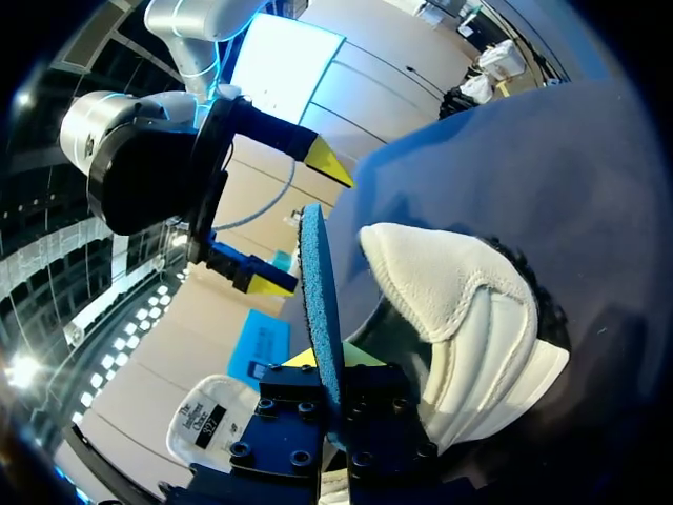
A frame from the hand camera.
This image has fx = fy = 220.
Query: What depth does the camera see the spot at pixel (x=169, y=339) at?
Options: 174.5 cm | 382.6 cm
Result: 174.5 cm
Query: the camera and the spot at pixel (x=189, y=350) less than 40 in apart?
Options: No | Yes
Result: No
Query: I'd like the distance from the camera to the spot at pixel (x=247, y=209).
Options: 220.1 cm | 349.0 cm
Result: 220.1 cm
